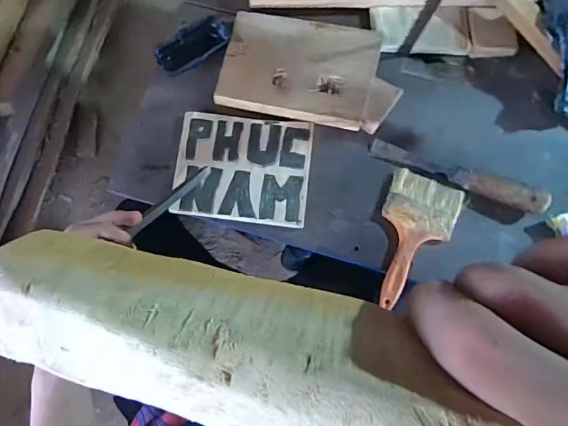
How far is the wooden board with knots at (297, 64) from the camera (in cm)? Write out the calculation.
Opposite edges: (224, 57), (372, 84)
Actual size parallel to the image plane ≈ 21.2 cm
Apparent size = sqrt((372 - 224)^2 + (84 - 57)^2) = 150 px
Focal length ≈ 420 px
Depth = focal length * actual size / apparent size = 420 * 21.2 / 150 = 59.4 cm
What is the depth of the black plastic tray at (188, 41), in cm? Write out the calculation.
Opposite edges: (156, 62), (232, 24)
Actual size parallel to the image plane ≈ 12.3 cm
Apparent size = sqrt((232 - 156)^2 + (62 - 24)^2) = 85 px
Depth = focal length * actual size / apparent size = 420 * 12.3 / 85 = 60.8 cm
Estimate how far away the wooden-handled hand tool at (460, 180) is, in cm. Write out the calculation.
Opposite edges: (369, 147), (549, 207)
Actual size parallel to the image plane ≈ 24.8 cm
Apparent size = sqrt((549 - 369)^2 + (207 - 147)^2) = 190 px
Depth = focal length * actual size / apparent size = 420 * 24.8 / 190 = 54.8 cm
